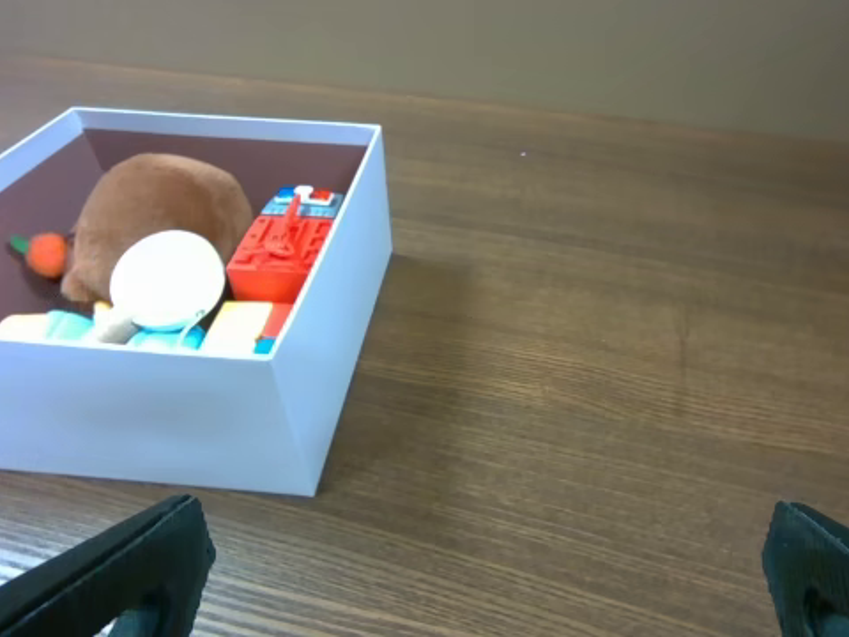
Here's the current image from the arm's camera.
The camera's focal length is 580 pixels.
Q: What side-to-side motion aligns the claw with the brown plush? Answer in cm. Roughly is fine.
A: left: 17 centimeters
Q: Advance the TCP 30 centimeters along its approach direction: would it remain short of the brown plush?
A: no
